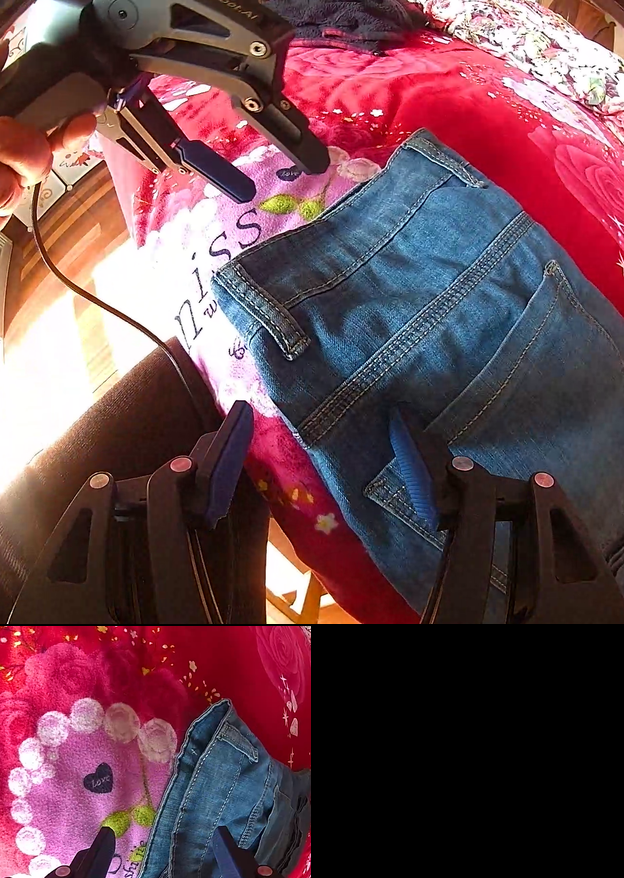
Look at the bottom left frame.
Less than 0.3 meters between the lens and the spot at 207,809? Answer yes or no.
Yes.

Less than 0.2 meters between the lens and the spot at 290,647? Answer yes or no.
No.

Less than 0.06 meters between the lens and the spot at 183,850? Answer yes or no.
No.

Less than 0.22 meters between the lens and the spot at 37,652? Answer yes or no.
Yes.

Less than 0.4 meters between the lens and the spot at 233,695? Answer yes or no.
Yes.

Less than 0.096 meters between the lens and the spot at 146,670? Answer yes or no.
No.

